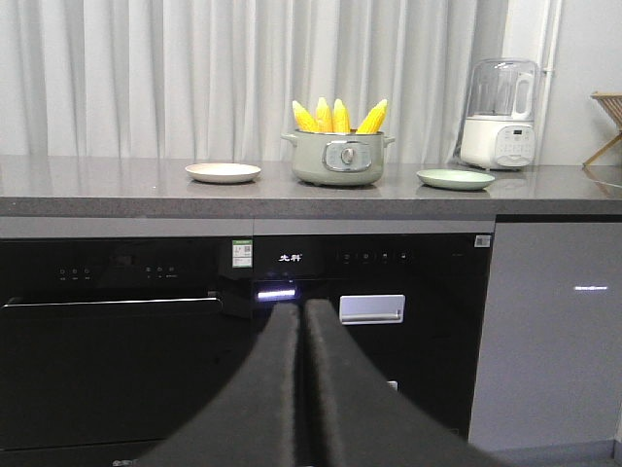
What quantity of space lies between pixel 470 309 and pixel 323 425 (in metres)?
1.253

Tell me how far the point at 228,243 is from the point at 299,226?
0.165 m

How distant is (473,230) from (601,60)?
1093mm

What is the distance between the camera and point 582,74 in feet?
5.856

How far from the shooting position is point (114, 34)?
5.062 ft

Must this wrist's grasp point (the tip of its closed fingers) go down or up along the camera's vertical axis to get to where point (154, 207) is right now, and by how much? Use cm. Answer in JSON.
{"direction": "up", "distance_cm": 4.1}

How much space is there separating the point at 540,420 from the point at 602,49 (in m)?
1.319

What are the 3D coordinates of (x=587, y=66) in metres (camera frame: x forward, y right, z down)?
(1.779, 1.055, -0.536)

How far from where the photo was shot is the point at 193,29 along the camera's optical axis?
5.132 ft

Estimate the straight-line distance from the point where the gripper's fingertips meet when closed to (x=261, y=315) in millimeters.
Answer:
1047

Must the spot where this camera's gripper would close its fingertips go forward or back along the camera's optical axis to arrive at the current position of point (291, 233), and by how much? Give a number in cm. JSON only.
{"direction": "forward", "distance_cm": 98.3}

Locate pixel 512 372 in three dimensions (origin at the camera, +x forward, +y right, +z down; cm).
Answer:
(129.2, 56.6, 42.2)

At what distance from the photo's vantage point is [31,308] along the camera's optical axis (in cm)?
103.4

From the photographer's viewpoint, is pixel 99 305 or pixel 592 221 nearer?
pixel 99 305

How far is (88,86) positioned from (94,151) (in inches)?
8.20

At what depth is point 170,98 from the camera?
1.592 m

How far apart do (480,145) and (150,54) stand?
1.121 meters

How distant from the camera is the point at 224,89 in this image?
1612 mm

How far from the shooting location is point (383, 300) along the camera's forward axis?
1.185 m

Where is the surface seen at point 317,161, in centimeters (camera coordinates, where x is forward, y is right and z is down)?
(118.1, 4.4, -12.5)

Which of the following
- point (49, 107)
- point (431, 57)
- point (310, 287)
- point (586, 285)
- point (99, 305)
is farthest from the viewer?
point (431, 57)

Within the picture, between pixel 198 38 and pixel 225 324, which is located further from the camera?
pixel 198 38

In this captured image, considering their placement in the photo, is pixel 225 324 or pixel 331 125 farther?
pixel 331 125

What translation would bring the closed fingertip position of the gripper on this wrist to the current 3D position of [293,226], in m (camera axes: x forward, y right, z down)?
(0.979, -0.012, 0.000)

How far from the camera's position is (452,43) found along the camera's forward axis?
1.707 metres

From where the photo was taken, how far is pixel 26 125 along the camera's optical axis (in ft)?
5.215

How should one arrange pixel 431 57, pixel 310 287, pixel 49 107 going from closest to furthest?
pixel 310 287, pixel 49 107, pixel 431 57
